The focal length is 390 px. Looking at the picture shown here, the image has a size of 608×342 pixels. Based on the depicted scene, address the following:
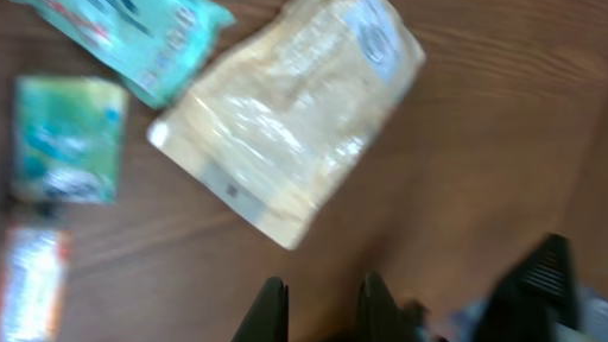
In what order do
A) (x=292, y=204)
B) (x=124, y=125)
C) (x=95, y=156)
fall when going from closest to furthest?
(x=95, y=156) < (x=124, y=125) < (x=292, y=204)

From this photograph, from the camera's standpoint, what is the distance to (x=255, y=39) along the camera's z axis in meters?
0.276

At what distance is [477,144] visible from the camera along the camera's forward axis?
0.493 meters

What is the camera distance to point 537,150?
59.2 cm

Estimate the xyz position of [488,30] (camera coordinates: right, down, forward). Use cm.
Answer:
(20.6, -15.7, 42.1)

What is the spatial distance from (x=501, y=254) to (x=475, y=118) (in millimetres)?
311

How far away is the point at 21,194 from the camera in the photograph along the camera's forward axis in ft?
0.721

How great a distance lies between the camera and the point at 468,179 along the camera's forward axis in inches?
20.16

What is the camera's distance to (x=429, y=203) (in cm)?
48.1

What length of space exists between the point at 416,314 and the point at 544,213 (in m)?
0.347

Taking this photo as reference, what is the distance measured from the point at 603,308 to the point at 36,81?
93.3 cm

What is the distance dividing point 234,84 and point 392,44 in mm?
138

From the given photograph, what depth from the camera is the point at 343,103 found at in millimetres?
313

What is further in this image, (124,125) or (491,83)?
(491,83)

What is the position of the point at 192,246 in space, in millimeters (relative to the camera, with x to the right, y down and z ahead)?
(-91, 62, 318)

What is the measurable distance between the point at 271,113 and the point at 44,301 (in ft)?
0.594

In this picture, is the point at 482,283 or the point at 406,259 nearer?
the point at 406,259

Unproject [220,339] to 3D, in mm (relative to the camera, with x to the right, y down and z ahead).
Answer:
(-80, 161, 373)

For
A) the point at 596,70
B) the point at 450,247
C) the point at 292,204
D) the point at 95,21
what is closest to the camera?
the point at 95,21

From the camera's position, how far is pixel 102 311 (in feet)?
0.972

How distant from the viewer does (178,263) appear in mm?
317

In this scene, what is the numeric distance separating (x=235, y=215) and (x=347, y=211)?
127 millimetres
